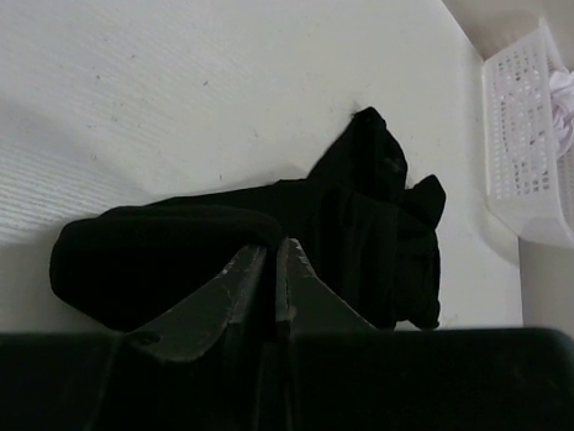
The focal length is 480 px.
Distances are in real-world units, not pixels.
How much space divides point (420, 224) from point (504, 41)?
489mm

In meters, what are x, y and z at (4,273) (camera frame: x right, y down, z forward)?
(-0.127, 0.026, 0.216)

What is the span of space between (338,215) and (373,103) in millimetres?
175

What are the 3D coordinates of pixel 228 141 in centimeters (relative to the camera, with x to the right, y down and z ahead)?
(-4.0, -5.1, 33.1)

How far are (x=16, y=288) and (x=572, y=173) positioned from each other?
907mm

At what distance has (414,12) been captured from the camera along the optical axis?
1.987 ft

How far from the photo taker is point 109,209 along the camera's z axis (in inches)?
10.14

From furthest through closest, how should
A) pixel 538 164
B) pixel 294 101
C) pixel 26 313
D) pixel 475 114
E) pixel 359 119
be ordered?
1. pixel 475 114
2. pixel 538 164
3. pixel 359 119
4. pixel 294 101
5. pixel 26 313

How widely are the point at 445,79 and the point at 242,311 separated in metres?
0.647

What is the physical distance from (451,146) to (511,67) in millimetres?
237

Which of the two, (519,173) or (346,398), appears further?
(519,173)

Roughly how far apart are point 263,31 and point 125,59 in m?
0.134

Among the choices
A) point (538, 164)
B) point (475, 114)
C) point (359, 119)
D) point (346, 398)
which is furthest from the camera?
point (475, 114)

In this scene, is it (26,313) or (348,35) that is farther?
(348,35)

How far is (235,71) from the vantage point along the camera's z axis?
1.124 feet

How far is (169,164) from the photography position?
11.45 inches

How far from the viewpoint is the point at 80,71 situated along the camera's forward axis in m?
0.253

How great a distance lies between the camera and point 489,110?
2.526ft

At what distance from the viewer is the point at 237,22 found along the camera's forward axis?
0.350 metres

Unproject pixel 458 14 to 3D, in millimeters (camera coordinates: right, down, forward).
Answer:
(274, -321, 750)

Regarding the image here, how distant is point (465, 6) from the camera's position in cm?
74.3

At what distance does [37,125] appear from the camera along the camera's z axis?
0.233 m

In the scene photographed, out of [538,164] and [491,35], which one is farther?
[491,35]
